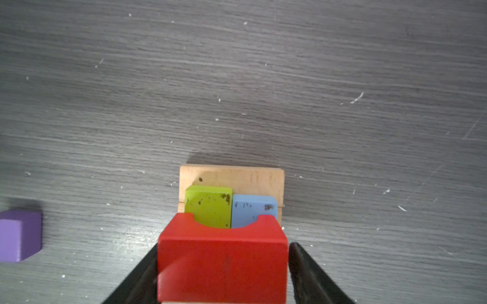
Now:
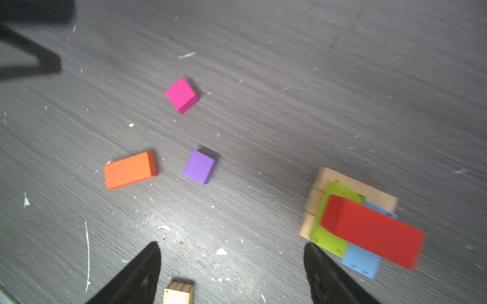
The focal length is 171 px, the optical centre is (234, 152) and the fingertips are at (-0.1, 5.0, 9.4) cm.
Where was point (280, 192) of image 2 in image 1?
[145, 218]
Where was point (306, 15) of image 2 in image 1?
out of view
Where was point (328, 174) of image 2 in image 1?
[185, 175]
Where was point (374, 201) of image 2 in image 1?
[254, 189]
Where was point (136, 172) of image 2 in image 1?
out of view
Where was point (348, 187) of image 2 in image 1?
[212, 186]
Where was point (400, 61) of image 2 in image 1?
out of view
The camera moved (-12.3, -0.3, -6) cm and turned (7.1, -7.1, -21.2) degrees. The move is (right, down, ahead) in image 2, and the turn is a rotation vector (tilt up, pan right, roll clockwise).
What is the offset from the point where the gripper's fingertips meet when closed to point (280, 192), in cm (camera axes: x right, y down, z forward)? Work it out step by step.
Match in image 1: (145, 218)
Lens distortion: small
With the camera's turn undone = (145, 218) rotated by (-7.1, 7.1, 21.2) degrees = (146, 205)
Shift in x = 146 - 280 = -134 px
Pixels from centre = 146 - 234 = -88 px
Depth = (focal length × move right - pixels from centre × move ahead) / shift = (171 × (-12.3) - (-88) × (-6)) / (-134) = (-2103.3 - 528) / (-134) = -2631.3 / (-134) = 19.6 cm
Right of the camera ≈ 5.3 cm
Down from the camera ≈ 4.3 cm
From the fingertips = (right, down, depth) - fingertips = (5.3, 4.3, 19.6) - (-0.1, 5.0, 9.4) = (5.4, -0.7, 10.2) cm
Between the fingers? no
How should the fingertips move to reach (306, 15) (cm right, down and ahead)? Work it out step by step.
Match in image 1: out of view, so can't triangulate
Depth by eye ≈ 21.5 cm
Right of the camera ≈ 9.1 cm
Down from the camera ≈ -16.2 cm
From the fingertips = (right, down, depth) - fingertips = (9.1, -16.2, 21.5) - (-0.1, 5.0, 9.4) = (9.2, -21.2, 12.1) cm
Between the fingers? no
